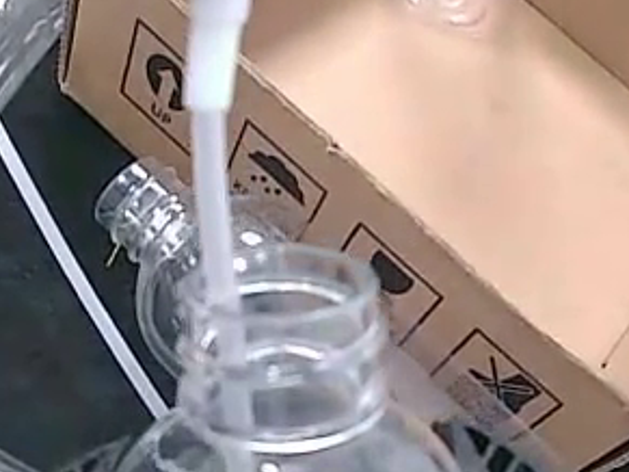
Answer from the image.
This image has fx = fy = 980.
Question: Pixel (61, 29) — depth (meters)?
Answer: 0.234 meters

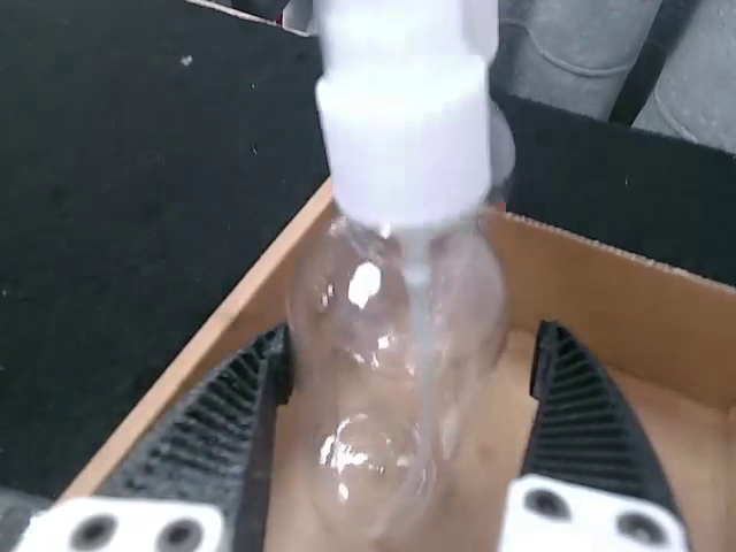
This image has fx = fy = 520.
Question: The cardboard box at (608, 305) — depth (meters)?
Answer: 0.169 meters

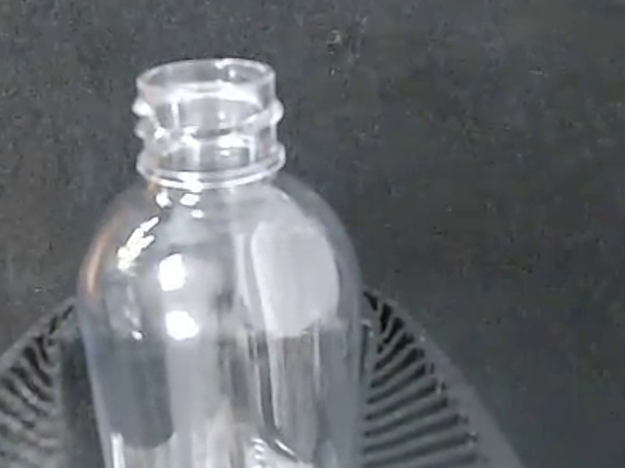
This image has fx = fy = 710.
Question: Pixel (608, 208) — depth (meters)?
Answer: 0.218 meters

